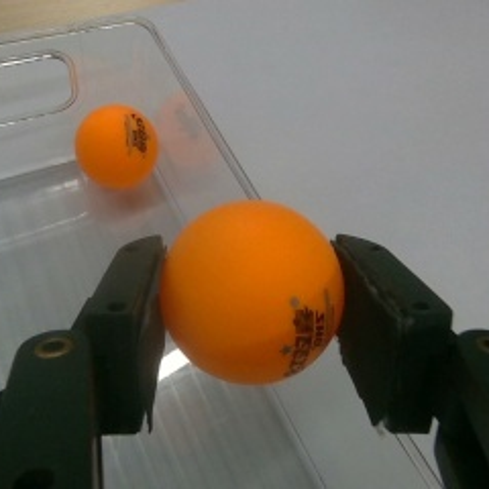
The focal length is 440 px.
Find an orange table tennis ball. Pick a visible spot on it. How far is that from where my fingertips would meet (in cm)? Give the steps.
Where the fingertips would meet: pixel (243, 274), depth ≈ 11.4 cm
Orange table tennis ball: pixel (251, 280), depth ≈ 6.9 cm
Ahead = object depth - fingertip depth = 6.9 - 11.4 = -4.5 cm
Right of the fingertips ≈ -0.2 cm
Down from the fingertips ≈ -0.2 cm
Total distance = √(ahead² + right² + down²) = √((-4.5)² + (-0.2)² + (-0.2)²) = 4.5 cm
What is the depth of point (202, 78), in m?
0.284
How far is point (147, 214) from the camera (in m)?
0.230
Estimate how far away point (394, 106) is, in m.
0.298
